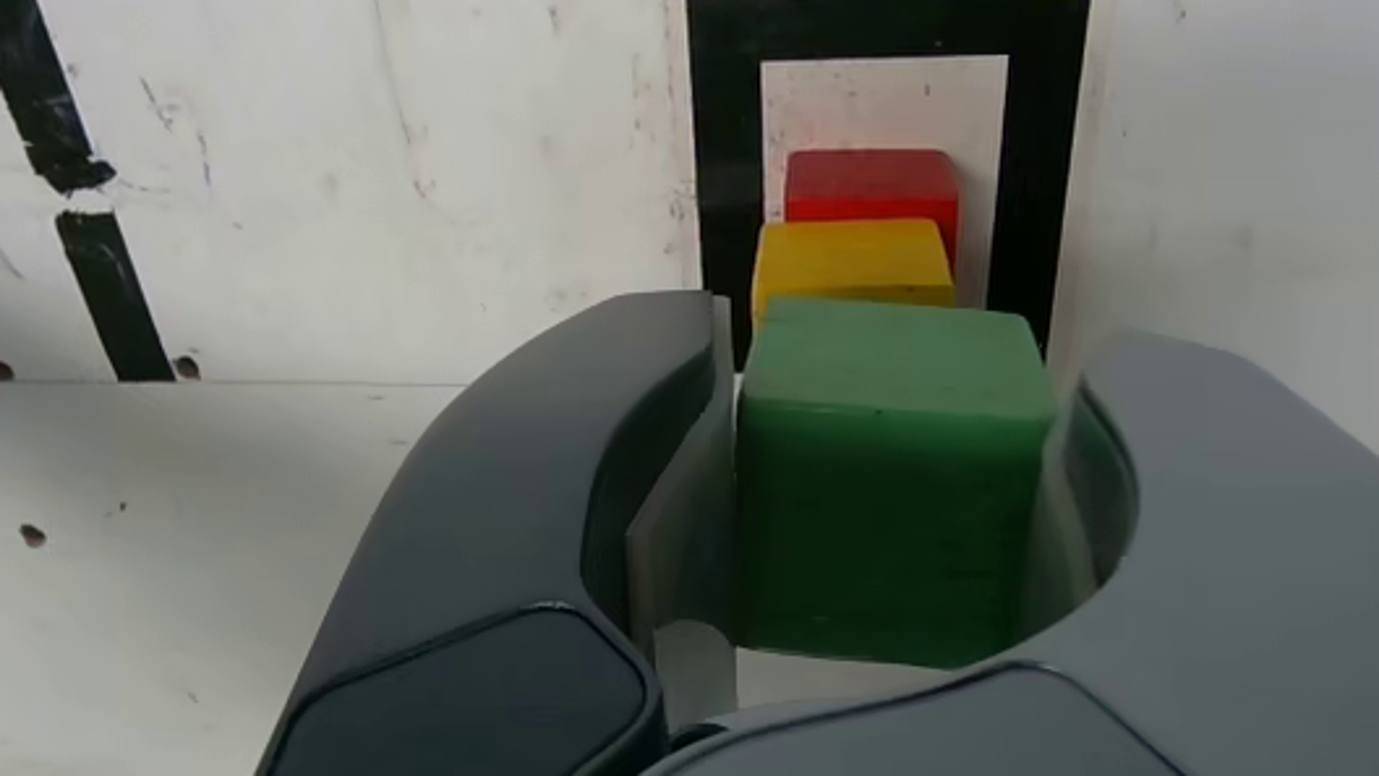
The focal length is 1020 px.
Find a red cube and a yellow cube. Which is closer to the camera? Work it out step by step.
Red cube: at (837, 184), depth ≈ 24.2 cm
Yellow cube: at (894, 262), depth ≈ 21.3 cm
Compare the depths: 21.3 < 24.2
Answer: yellow cube
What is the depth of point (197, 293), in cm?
30.3
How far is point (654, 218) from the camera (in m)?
0.278
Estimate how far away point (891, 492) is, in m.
0.118
